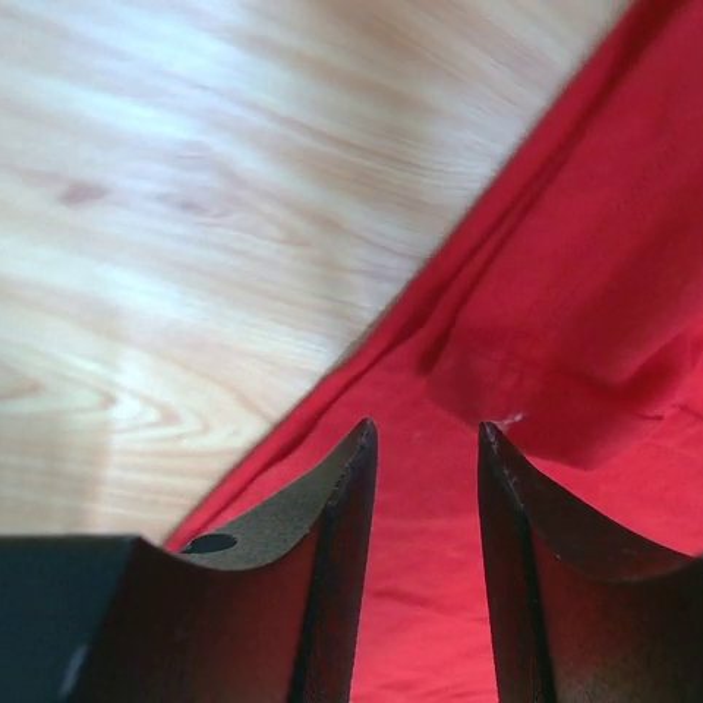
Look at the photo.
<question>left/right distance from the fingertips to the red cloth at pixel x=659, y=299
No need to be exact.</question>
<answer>Right by 6 cm</answer>
